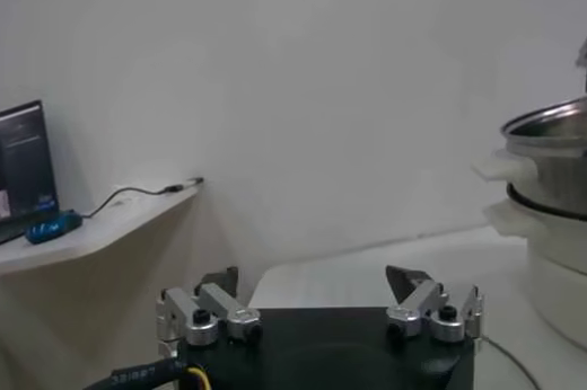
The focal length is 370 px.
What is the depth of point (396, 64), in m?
0.66
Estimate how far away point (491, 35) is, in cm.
62.9
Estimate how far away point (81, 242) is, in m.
0.48
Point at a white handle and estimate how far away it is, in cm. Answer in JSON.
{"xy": [509, 167], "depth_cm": 36.1}
